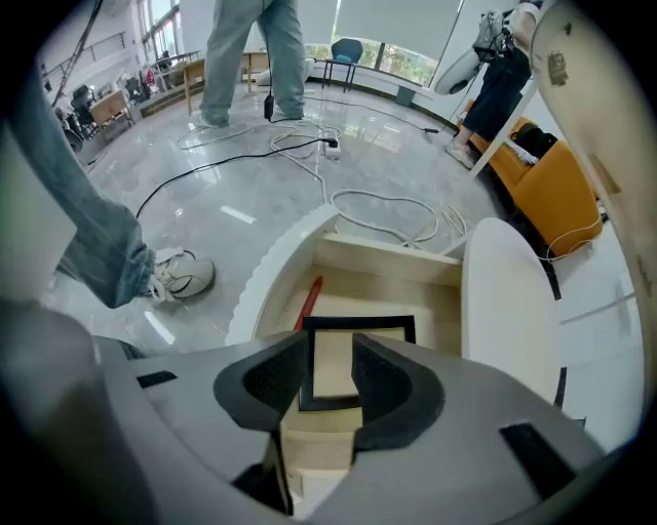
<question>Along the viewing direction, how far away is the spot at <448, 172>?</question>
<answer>~68.7 centimetres</answer>
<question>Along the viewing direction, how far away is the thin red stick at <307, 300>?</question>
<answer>~19.7 centimetres</answer>
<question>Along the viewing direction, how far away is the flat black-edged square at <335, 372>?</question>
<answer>~15.7 centimetres</answer>
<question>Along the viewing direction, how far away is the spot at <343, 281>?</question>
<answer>~21.7 centimetres</answer>
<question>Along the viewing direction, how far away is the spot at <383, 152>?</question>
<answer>~63.6 centimetres</answer>
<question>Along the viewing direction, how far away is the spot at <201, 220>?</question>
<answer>~33.8 centimetres</answer>
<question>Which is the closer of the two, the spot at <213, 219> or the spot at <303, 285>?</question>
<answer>The spot at <303, 285></answer>
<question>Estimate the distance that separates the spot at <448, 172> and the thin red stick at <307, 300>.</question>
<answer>~99.1 centimetres</answer>
